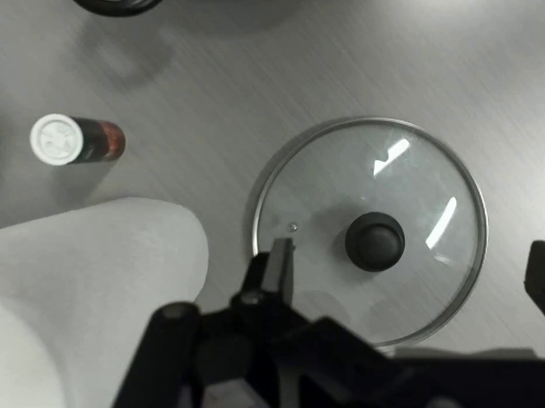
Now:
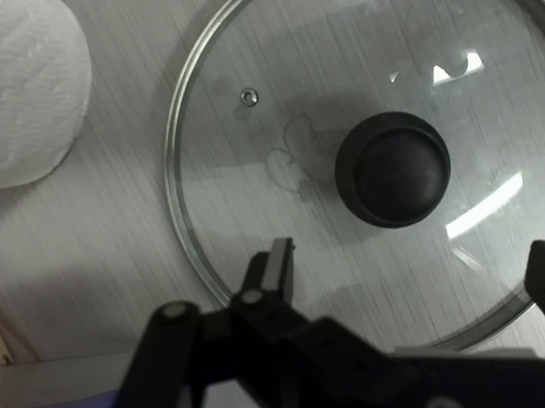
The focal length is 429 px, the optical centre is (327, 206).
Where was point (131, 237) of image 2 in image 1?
hidden
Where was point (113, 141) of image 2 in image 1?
[229, 270]
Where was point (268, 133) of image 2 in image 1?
[309, 241]
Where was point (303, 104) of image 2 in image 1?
[322, 220]
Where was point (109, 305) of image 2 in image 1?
hidden
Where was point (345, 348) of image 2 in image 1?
on the gripper
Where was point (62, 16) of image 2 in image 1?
[191, 219]
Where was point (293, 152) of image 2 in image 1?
[324, 246]
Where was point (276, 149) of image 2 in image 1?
[315, 247]
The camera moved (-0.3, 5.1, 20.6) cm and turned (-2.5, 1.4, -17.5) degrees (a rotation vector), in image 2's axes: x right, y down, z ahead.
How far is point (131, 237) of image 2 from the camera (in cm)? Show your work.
Same point in image 1: hidden, so can't triangulate
Depth by eye ≈ 26.1 cm
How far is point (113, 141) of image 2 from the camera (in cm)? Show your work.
Same point in image 1: (229, 270)
Lens distortion: small
Corrected for the turn = (229, 270) rotated by (2.5, -1.4, 17.5) degrees = (207, 218)
Shift in x = 207 - 113 = 94 px
Pixels from centre = 207 - 327 = -120 px
Depth = (focal length * move right - pixels from centre * move ahead) / shift = (429 * (-0.3) - (-120) * 20.6) / 94 = (-128.7 - (-2472)) / 94 = 2343.3 / 94 = 24.9 cm
